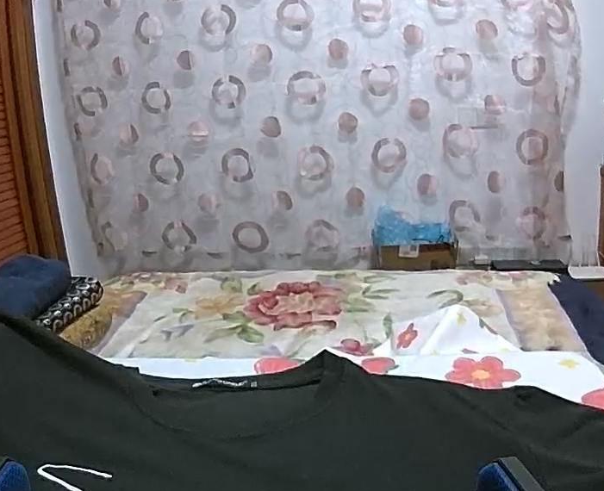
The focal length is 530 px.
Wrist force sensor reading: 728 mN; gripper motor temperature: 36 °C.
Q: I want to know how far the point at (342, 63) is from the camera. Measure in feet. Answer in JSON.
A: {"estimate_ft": 6.8}
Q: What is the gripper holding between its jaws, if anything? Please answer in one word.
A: Nothing
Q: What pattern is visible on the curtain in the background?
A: The curtain has a pattern of rings and filled circles.
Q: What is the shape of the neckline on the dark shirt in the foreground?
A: The neckline of the dark shirt is rounded.
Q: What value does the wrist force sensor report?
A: The wrist force sensor reports 728 mN.
